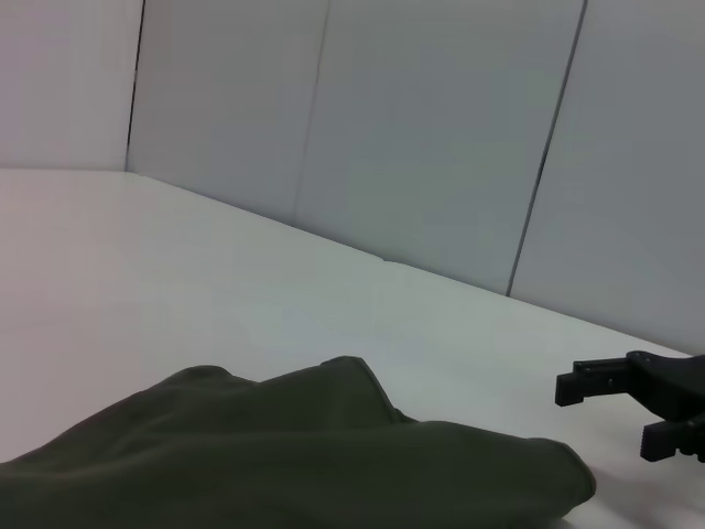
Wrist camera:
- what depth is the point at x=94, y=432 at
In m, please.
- approx. 0.384 m
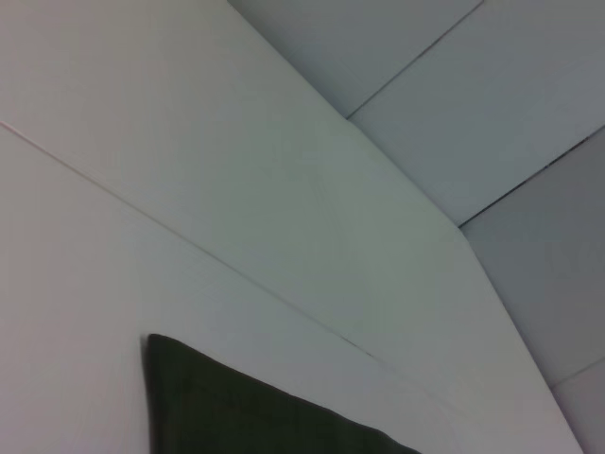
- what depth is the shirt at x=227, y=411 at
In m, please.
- approx. 0.296 m
